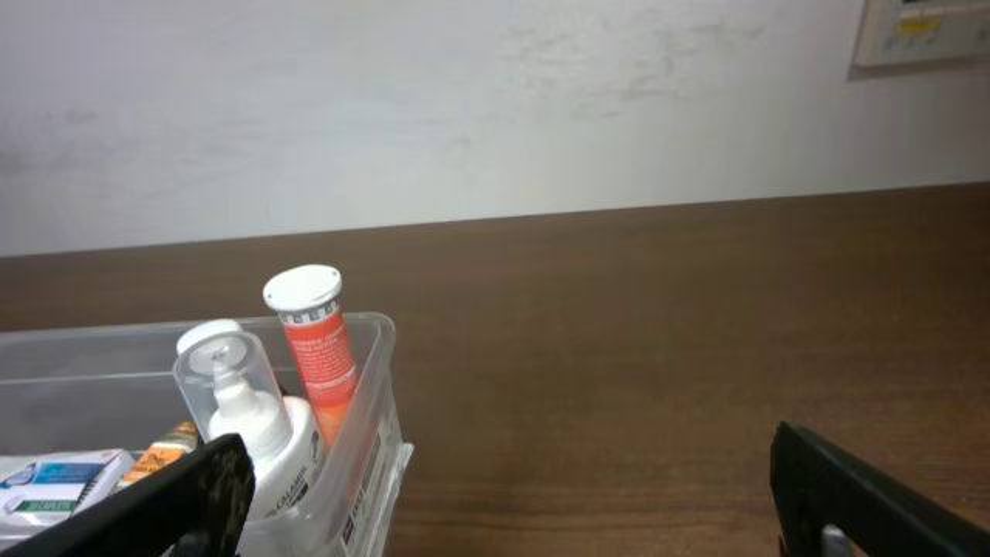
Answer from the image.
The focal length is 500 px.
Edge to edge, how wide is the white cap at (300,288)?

3.4 cm.

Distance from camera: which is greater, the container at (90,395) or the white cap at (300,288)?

The container.

